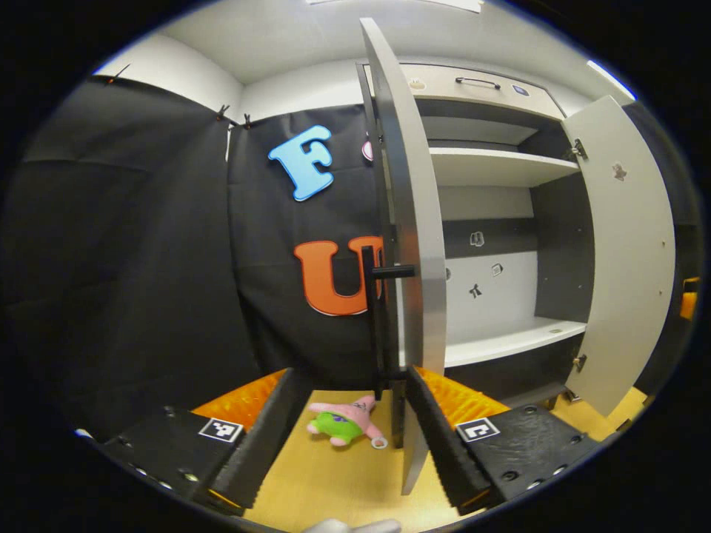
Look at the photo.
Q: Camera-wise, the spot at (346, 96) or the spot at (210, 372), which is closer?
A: The spot at (210, 372).
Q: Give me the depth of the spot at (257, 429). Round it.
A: 0.07 m.
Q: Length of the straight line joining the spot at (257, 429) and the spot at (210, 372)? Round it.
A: 0.79 m.
